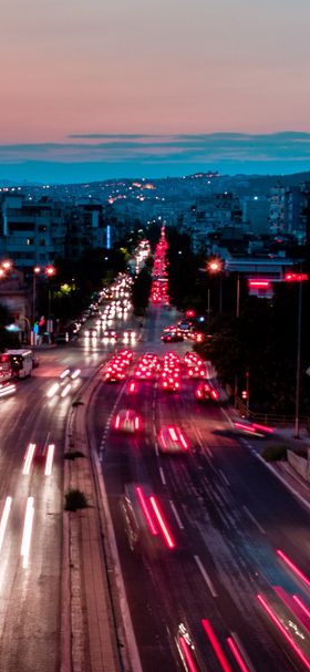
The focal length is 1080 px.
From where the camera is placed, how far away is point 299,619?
19661 millimetres

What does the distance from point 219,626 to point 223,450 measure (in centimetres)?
2314

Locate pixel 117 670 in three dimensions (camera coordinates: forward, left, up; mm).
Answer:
(16658, 584, -5258)

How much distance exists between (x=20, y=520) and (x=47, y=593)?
693 cm

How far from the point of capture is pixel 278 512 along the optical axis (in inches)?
1178

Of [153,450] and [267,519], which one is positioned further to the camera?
[153,450]

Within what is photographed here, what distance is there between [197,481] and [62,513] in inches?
280

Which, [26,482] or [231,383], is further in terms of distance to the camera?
[231,383]

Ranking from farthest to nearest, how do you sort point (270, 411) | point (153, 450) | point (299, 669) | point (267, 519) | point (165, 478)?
point (270, 411), point (153, 450), point (165, 478), point (267, 519), point (299, 669)

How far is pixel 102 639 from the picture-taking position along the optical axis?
1821cm

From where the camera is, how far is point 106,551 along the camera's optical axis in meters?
24.7

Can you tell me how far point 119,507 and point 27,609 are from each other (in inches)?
390

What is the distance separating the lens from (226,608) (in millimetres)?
20293

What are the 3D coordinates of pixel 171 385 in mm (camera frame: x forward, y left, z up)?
(63885, -951, -2973)

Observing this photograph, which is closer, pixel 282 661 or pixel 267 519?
pixel 282 661

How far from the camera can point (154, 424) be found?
48.9m

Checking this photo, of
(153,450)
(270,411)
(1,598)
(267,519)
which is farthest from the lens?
(270,411)

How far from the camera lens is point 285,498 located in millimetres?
31951

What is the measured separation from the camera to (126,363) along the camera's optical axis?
79241 mm

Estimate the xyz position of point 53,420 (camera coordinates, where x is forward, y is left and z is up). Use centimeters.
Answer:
(4895, 461, -384)

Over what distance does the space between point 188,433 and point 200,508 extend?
1667 centimetres

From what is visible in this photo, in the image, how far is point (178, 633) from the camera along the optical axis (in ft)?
61.2

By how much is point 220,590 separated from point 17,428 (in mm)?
25184
